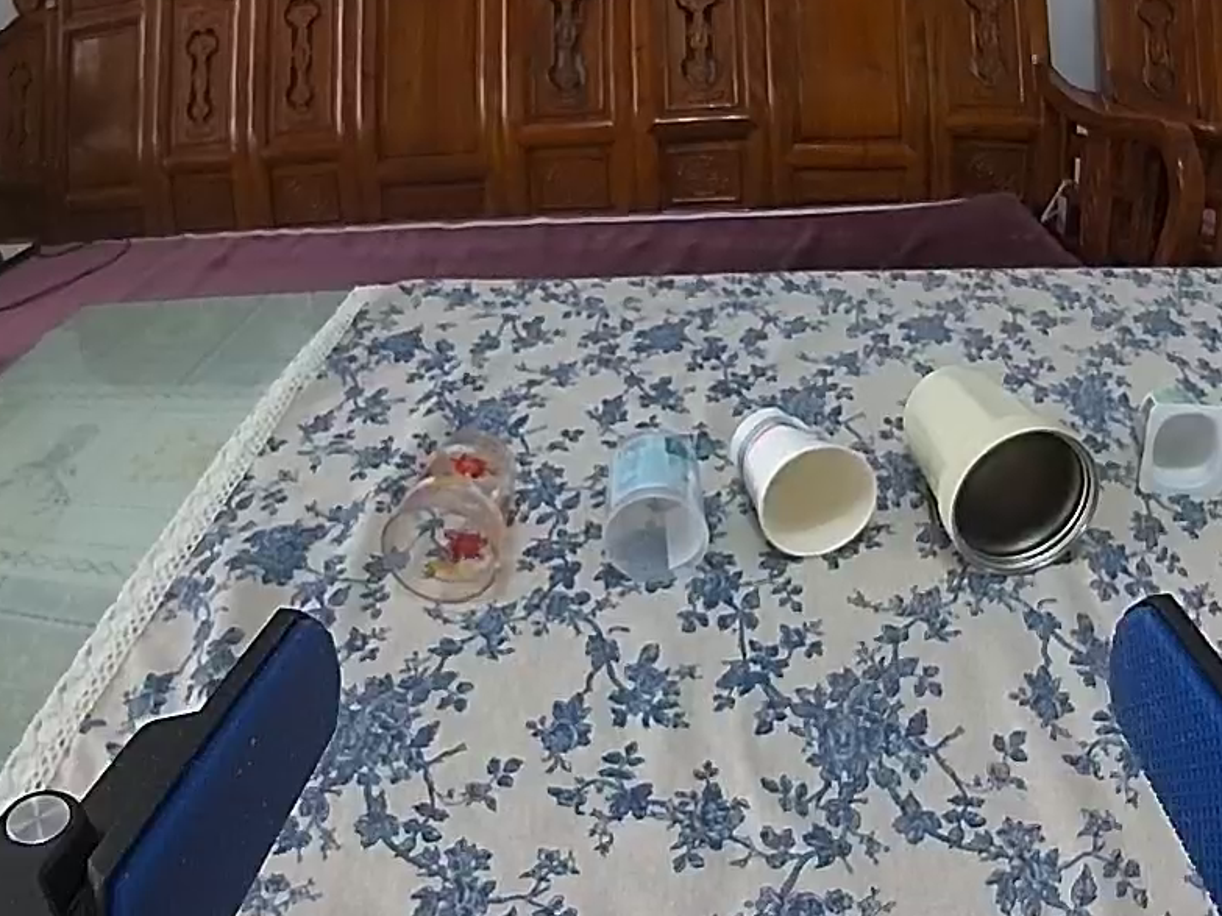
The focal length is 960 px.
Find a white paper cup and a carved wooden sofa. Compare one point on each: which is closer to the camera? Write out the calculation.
White paper cup: at (804, 482), depth: about 53.5 cm
Carved wooden sofa: at (665, 94), depth: about 155.8 cm
Compare the depths: 53.5 < 155.8
Answer: white paper cup
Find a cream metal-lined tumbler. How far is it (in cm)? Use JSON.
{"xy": [999, 465], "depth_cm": 53.3}
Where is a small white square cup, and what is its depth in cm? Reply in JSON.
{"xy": [1185, 445], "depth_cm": 57.9}
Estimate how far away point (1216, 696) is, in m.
0.089
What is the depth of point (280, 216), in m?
1.588
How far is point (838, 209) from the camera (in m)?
1.529
